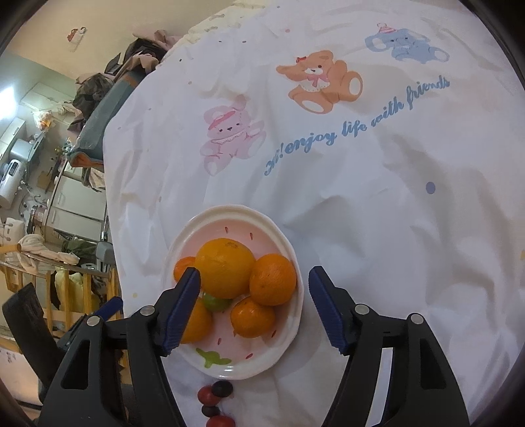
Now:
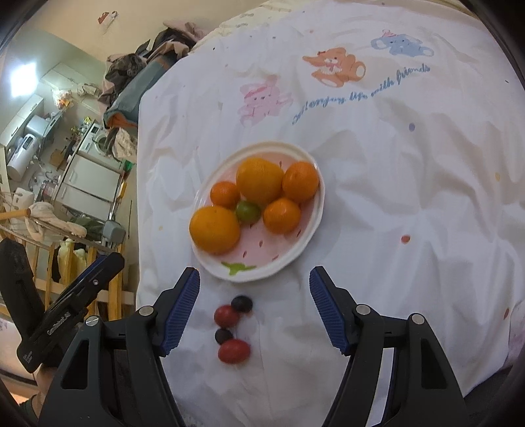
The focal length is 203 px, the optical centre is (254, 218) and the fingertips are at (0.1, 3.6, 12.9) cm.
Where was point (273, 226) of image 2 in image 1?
[243, 332]
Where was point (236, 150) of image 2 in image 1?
[200, 213]
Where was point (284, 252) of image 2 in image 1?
[259, 352]
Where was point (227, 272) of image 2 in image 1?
[202, 362]
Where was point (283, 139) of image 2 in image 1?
[253, 198]
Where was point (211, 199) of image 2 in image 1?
[175, 279]
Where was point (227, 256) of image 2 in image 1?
[201, 342]
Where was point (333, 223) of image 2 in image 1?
[314, 326]
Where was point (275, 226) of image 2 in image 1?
[245, 331]
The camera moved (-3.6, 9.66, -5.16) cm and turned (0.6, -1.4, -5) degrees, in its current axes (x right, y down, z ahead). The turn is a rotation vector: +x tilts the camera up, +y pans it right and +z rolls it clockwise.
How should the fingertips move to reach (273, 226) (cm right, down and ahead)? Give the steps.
Same point in image 1: (243, 332)
Lens distortion: too large to triangulate
Estimated depth ≈ 21.8 cm
Right of the camera = (x - centre x) * depth / focal length = (273 - 254) * 21.8 / 203 = 2.0 cm
Down from the camera = (y - centre y) * depth / focal length = (226 - 218) * 21.8 / 203 = 0.9 cm
Offset = (right, down, depth) - fingertips = (2.0, 0.9, 21.8) - (0.1, 3.6, 12.9) = (1.9, -2.7, 8.9) cm
Between the fingers? no
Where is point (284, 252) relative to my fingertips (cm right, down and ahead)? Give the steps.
Same point in image 1: (259, 352)
Lens distortion: too large to triangulate
Estimated depth ≈ 21.7 cm
Right of the camera = (x - centre x) * depth / focal length = (284 - 254) * 21.7 / 203 = 3.2 cm
Down from the camera = (y - centre y) * depth / focal length = (252 - 218) * 21.7 / 203 = 3.6 cm
Offset = (right, down, depth) - fingertips = (3.2, 3.6, 21.7) - (0.1, 3.6, 12.9) = (3.1, 0.0, 8.8) cm
Between the fingers? no
